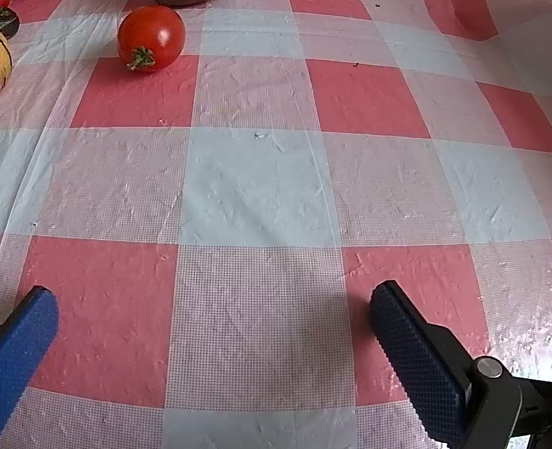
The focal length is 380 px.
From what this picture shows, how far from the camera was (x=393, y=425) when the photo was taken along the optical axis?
4.02 inches

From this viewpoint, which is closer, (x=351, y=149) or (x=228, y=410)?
(x=228, y=410)

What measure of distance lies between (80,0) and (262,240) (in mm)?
227

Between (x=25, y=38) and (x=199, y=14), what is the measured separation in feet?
0.391

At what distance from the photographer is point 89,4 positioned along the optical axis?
205 mm

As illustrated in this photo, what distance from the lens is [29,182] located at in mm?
128

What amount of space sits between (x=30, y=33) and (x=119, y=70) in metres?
0.094

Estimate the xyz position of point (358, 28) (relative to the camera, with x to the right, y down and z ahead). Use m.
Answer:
(0.058, -0.123, 0.213)

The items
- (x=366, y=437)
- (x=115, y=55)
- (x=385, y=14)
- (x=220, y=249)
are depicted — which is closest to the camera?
(x=366, y=437)

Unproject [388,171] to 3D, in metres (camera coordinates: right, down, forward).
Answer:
(0.048, -0.021, 0.153)

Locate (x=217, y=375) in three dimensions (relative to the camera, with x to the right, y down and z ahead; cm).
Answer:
(-1.6, 4.5, 10.5)

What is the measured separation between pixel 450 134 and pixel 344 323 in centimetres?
11.3

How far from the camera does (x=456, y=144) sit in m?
0.168

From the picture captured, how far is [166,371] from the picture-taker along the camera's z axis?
103mm

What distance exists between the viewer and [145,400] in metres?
0.098

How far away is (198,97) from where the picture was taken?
0.163 meters

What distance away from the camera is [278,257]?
12.7cm

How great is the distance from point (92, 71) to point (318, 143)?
0.123m

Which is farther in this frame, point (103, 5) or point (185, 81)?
point (103, 5)

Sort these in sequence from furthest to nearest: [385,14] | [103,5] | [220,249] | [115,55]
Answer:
[385,14]
[103,5]
[115,55]
[220,249]

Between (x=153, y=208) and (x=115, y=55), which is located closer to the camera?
(x=153, y=208)

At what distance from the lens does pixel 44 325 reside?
0.306 ft

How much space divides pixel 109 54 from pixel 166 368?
6.50 inches
